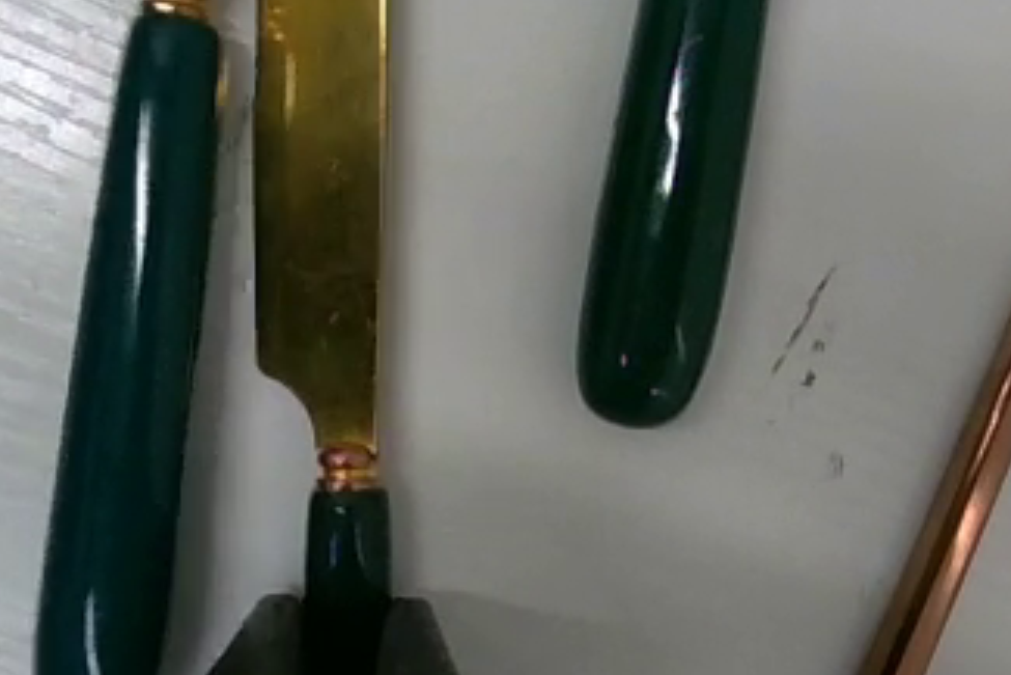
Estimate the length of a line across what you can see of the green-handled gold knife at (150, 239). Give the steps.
Actual span ≈ 1.2 cm
Opposite edges: (96, 233), (207, 247)
Span in the image = √((207 − 96)² + (247 − 233)²) = 112 px
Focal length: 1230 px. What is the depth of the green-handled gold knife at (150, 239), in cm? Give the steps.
Depth = focal length × actual span ÷ span in the image = 1230 × 1.2 ÷ 112 = 13.2 cm
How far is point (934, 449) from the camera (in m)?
0.148
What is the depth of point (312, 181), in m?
0.135
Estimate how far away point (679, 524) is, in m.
0.149
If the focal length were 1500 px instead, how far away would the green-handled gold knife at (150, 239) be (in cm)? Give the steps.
Depth = focal length × actual span ÷ span in the image = 1500 × 1.2 ÷ 112 = 16.1 cm
